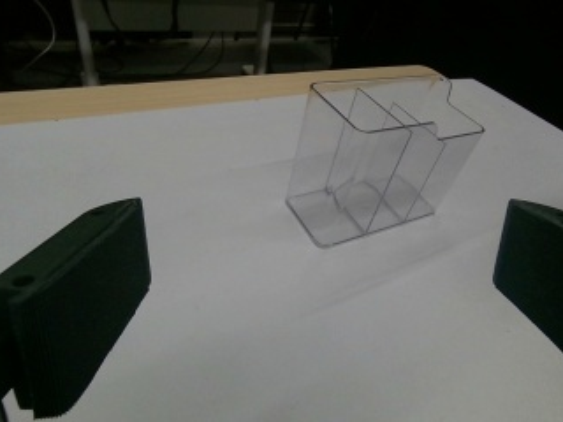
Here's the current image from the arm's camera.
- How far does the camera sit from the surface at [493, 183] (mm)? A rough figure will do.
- 385 mm
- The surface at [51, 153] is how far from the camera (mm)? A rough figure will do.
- 313 mm
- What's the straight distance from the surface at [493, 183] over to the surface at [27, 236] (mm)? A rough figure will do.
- 408 mm
